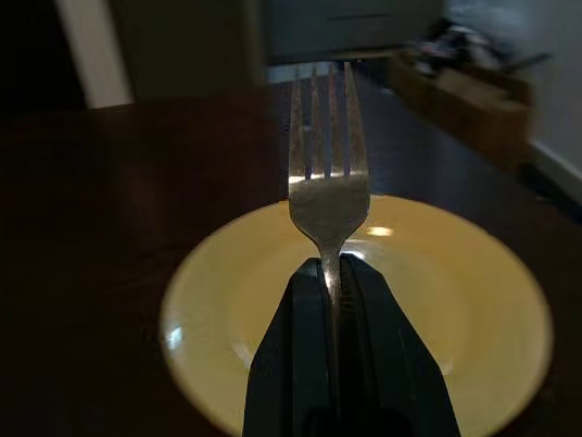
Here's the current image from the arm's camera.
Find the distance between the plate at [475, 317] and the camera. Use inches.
Its depth is about 9in.
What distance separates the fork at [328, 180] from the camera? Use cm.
Around 13cm.
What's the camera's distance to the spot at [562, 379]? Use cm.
About 20cm from the camera.
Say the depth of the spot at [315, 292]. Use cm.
The spot at [315, 292] sits about 9cm away.
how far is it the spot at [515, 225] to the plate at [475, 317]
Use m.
approx 0.11m
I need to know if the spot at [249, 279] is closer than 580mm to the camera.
Yes
